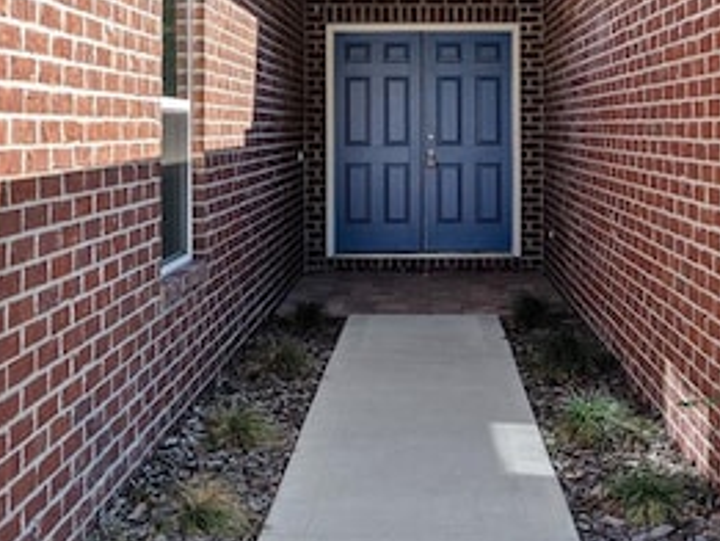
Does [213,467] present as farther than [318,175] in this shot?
No

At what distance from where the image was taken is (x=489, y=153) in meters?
10.1

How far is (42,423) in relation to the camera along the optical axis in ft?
11.6

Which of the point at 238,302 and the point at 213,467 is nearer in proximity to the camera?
the point at 213,467

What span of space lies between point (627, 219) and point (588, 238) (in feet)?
4.52

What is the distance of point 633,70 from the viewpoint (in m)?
5.71

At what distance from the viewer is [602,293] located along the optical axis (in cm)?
685

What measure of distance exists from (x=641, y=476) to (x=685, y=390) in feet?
1.90

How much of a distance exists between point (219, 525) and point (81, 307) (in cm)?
96

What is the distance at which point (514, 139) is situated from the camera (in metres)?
9.97

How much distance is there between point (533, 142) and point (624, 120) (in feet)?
12.9

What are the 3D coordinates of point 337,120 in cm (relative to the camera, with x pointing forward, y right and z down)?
(1011, -21, -149)

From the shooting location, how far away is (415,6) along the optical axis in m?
9.78

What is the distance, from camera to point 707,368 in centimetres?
425

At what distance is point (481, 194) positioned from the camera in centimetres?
1012

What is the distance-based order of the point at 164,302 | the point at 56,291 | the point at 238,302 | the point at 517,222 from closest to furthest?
the point at 56,291, the point at 164,302, the point at 238,302, the point at 517,222

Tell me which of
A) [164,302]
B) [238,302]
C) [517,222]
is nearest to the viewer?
[164,302]

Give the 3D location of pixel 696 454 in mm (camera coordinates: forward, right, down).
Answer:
(4485, 1447, 780)

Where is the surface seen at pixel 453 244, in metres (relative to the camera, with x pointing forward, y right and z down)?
(10.20, 0.93, -0.27)

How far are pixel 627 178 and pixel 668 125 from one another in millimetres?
1113

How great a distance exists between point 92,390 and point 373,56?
21.6 ft

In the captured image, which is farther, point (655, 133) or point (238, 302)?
point (238, 302)

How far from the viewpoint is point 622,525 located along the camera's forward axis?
4.00 meters
